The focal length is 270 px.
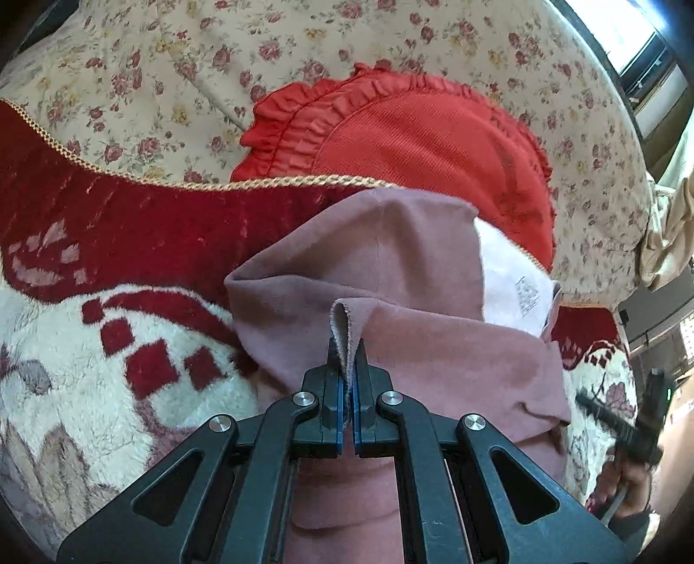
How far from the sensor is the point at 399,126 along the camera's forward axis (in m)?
0.182

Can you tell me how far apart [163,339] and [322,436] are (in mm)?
115

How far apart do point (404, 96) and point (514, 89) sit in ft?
0.761

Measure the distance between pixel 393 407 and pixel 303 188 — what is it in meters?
0.149

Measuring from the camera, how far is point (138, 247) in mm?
148

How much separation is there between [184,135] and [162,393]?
10.72 inches

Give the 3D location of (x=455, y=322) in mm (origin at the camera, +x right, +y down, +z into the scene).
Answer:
(74, 26, 164)

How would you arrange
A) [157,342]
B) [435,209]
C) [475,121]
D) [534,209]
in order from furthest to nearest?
[534,209] > [475,121] > [435,209] > [157,342]

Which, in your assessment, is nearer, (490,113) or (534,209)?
(490,113)

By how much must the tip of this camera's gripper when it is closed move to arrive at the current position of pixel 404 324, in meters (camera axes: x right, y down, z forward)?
(0.035, -0.012, 0.020)

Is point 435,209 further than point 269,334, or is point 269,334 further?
point 435,209

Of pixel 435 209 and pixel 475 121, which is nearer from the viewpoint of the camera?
pixel 435 209

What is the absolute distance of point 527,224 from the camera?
22.4 cm

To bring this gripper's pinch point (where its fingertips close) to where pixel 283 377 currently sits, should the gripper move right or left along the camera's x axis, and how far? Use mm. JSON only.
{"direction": "left", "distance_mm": 28}

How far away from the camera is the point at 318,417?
0.246ft

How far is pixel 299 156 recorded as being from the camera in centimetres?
18.7

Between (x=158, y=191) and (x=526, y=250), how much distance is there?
1.153 feet

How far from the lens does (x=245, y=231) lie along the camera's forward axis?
170 mm

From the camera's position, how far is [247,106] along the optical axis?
0.220 metres

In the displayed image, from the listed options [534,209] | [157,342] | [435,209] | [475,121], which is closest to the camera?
[157,342]

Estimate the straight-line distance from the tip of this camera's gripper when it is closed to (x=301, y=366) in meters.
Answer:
0.022

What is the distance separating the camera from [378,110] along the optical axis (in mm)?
182

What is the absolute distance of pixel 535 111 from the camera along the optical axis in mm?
259

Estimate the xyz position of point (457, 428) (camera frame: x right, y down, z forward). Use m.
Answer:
(0.035, 0.044, 0.067)

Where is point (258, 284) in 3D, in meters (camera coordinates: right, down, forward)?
(-0.044, 0.000, 0.132)

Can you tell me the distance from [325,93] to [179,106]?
17.1 cm

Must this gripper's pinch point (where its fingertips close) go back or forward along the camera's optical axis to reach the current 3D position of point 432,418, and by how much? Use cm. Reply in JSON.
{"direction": "back", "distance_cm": 5.6}
